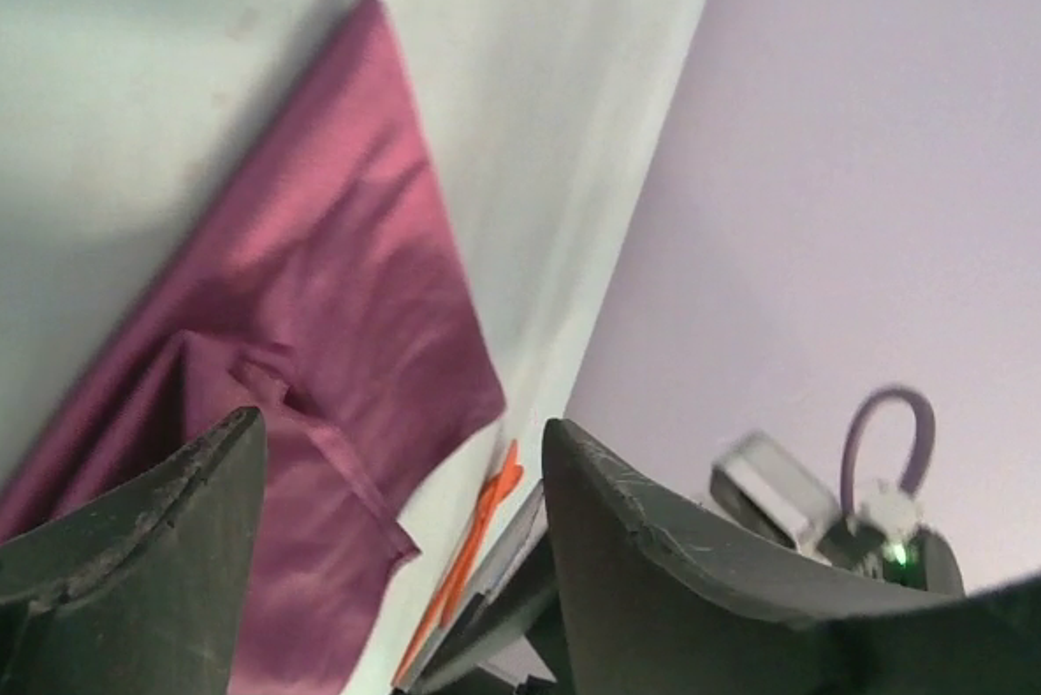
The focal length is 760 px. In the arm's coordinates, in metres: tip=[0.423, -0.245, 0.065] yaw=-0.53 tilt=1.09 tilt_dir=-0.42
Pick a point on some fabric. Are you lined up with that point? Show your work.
Fabric: at (301, 319)
Where the gripper would land if it went straight down: (217, 353)
Error right in the picture ≈ 0.032 m
Error up in the picture ≈ -0.017 m, ignoring height (the point only appears above the landing spot because of the viewpoint)
Picture right, in the arm's axes = (cos(yaw), sin(yaw)) = (cos(-0.53), sin(-0.53)) = (0.863, -0.506)
Picture up, in the arm's axes = (-sin(yaw), cos(yaw)) = (0.506, 0.863)
Move = error right × picture right + error up × picture up = 0.032 × (0.863, -0.506) + (-0.017) × (0.506, 0.863) = (0.019, -0.031) m
New position = tip + move = (0.423, -0.245) + (0.019, -0.031) = (0.442, -0.276) m
Length of the move = √(0.019² + (-0.031)²) = 0.036 m
Lined up (within 0.02 m)? 0.036 ≥ 0.02, so no
